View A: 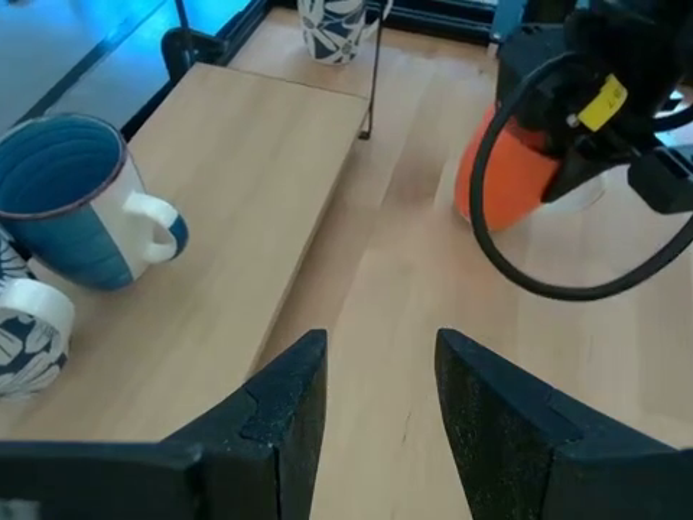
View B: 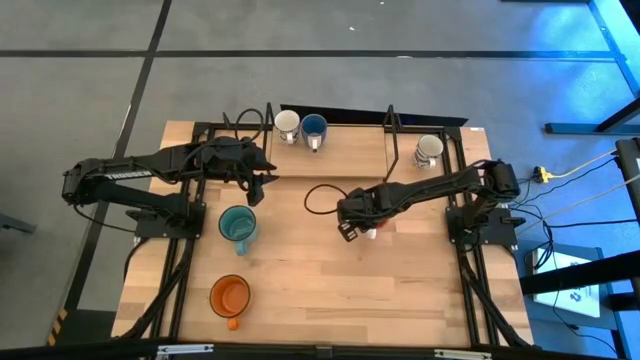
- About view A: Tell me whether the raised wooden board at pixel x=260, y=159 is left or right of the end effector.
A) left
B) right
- A
